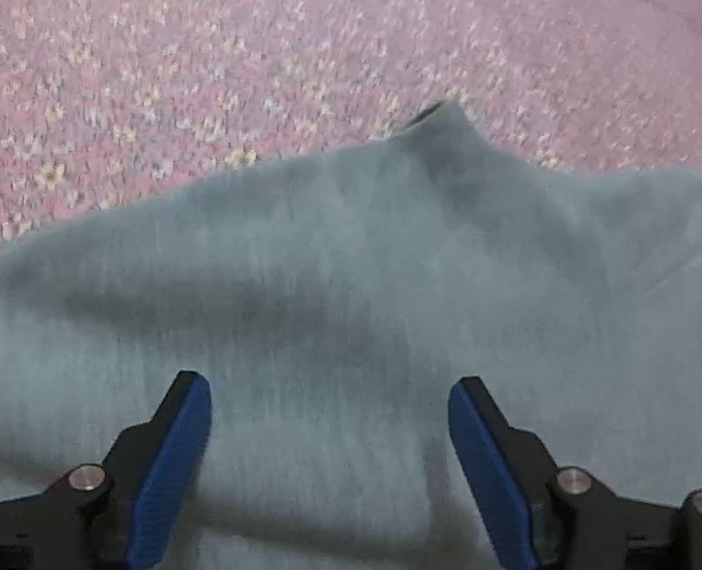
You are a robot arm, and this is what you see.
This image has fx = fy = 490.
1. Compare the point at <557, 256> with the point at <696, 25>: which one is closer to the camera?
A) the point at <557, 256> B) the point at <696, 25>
A) the point at <557, 256>
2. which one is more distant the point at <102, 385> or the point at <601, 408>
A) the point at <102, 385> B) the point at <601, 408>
B) the point at <601, 408>
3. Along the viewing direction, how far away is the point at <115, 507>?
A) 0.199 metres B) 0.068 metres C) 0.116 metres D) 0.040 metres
B) 0.068 metres
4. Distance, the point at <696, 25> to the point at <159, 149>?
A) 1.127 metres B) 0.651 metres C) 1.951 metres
B) 0.651 metres
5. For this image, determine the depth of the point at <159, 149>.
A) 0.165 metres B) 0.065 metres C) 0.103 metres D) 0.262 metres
A) 0.165 metres
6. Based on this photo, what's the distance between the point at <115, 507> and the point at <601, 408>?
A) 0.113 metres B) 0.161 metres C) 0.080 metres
B) 0.161 metres
